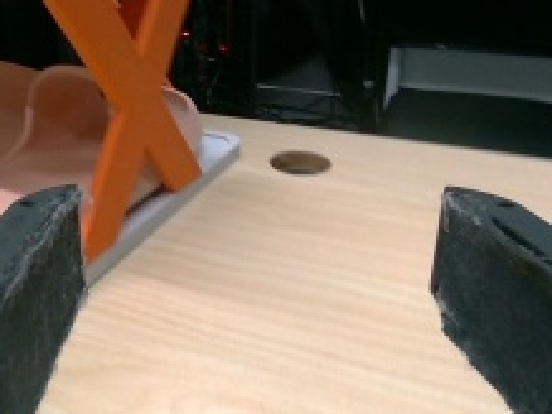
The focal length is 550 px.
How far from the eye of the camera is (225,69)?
7.154ft

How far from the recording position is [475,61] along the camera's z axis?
188.1 centimetres

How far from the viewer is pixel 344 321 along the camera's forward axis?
0.277 m

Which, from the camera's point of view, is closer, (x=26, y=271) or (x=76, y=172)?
(x=26, y=271)

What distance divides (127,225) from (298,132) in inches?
9.14

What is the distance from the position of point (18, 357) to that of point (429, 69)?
6.706ft

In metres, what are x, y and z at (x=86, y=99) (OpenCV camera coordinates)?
(-0.134, -0.076, 0.372)

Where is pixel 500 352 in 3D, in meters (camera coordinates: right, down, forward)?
(0.032, 0.021, 0.085)

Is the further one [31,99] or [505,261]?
[31,99]

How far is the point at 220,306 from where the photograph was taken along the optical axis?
282 millimetres

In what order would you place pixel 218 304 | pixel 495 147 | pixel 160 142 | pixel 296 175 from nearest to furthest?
pixel 218 304 < pixel 160 142 < pixel 296 175 < pixel 495 147

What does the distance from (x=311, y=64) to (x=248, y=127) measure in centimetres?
186.6

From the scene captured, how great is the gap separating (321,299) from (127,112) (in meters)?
0.143

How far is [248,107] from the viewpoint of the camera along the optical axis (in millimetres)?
1836

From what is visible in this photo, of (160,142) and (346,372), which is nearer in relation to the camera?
(346,372)

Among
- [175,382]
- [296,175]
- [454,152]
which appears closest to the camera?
[175,382]

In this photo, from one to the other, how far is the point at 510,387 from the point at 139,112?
257 millimetres

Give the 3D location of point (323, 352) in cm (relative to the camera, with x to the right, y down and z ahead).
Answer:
(2.1, 6.6, 25.8)

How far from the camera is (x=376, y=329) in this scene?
10.76 inches

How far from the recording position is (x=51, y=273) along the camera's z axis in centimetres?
8.1

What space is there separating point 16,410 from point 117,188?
237 millimetres

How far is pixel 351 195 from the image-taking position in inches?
15.73

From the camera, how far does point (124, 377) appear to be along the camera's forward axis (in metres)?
0.235
